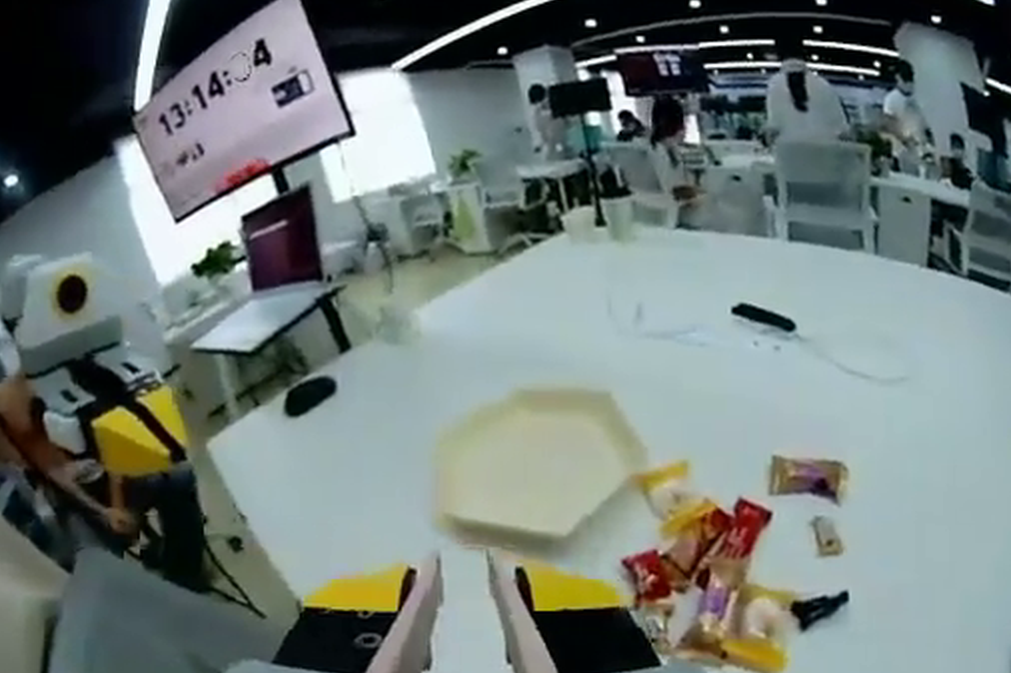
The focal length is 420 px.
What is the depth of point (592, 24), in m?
3.980
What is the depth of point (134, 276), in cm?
317.4
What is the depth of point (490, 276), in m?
1.018
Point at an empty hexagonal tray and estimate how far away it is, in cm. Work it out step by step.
Location: (534, 462)
Edge pixels: (437, 526), (623, 411)
Size in pixels = √((623 − 437)² + (526 − 411)²) = 219 px
Actual size ≈ 22.3 cm
Distance from the camera = focal length × actual size ÷ size in pixels = 420 × 22.3 ÷ 219 = 42.8 cm
